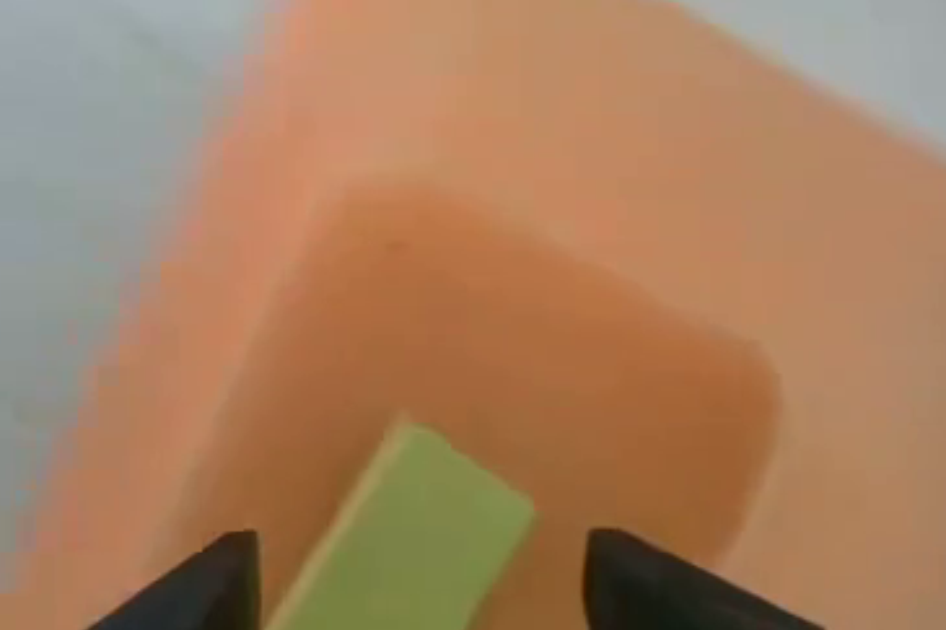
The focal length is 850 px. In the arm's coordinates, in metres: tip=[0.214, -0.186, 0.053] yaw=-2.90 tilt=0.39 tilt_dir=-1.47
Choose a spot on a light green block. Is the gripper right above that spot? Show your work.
Light green block: at (390, 602)
Going straight down, the gripper lands at: (408, 544)
Offset right in the image ≈ -0.004 m
Offset up in the image ≈ -0.010 m
Image right, in the arm's axes = (cos(yaw), sin(yaw)) = (cos(-2.90), sin(-2.90)) = (-0.971, -0.239)
Image up, in the arm's axes = (-sin(yaw), cos(yaw)) = (0.239, -0.971)
Move = offset right × image right + offset up × image up = -0.004 × (-0.971, -0.239) + (-0.010) × (0.239, -0.971) = (0.001, 0.011) m
Goal = tip + move = (0.214, -0.186) + (0.001, 0.011) = (0.215, -0.175) m
Length of the move = √(0.001² + 0.011²) = 0.011 m
Lined up (within 0.02 m)? 0.011 < 0.02, so yes
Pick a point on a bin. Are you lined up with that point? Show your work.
Bin: at (579, 309)
Going straight down, the gripper lands at: (408, 544)
Offset right in the image ≈ 0.039 m
Offset up in the image ≈ 0.046 m
Image right, in the arm's axes = (cos(yaw), sin(yaw)) = (cos(-2.90), sin(-2.90)) = (-0.971, -0.239)
Image up, in the arm's axes = (-sin(yaw), cos(yaw)) = (0.239, -0.971)
Move = offset right × image right + offset up × image up = 0.039 × (-0.971, -0.239) + 0.046 × (0.239, -0.971) = (-0.027, -0.054) m
Goal = tip + move = (0.214, -0.186) + (-0.027, -0.054) = (0.187, -0.240) m
Length of the move = √((-0.027)² + (-0.054)²) = 0.060 m
Lined up (within 0.02 m)? 0.060 ≥ 0.02, so no
